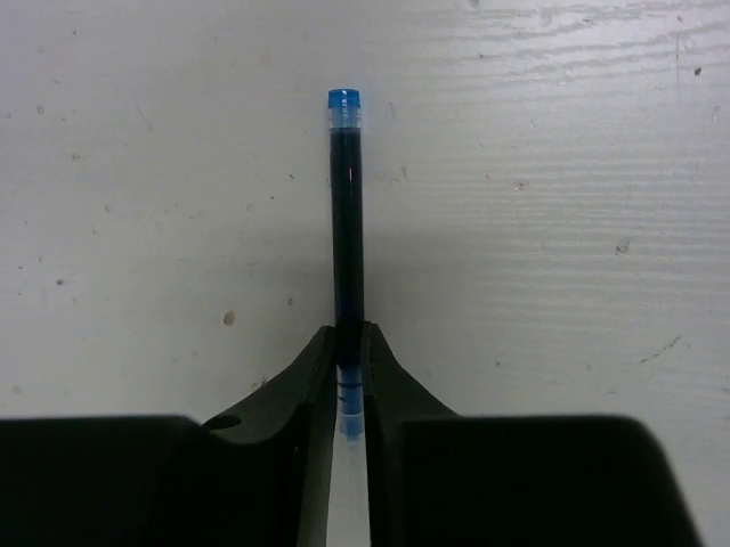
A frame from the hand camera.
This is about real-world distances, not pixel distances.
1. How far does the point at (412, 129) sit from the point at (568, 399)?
0.098 m
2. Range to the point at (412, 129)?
0.133 m
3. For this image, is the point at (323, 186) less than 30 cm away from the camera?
yep
